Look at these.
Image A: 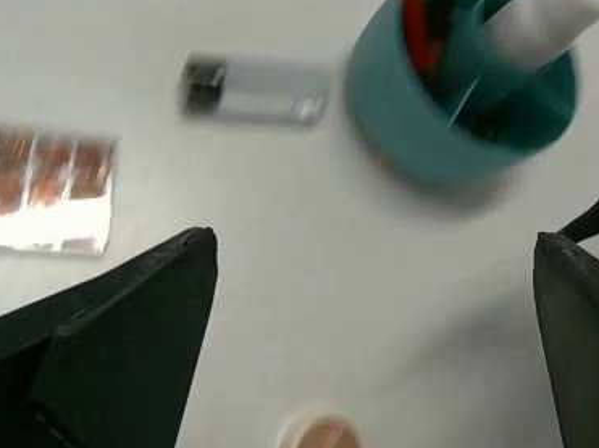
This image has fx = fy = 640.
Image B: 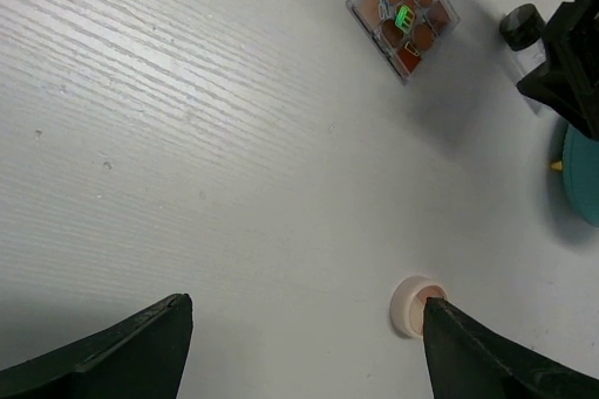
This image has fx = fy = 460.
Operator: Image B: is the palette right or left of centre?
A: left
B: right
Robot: B: right
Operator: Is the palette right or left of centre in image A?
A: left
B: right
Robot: A: left
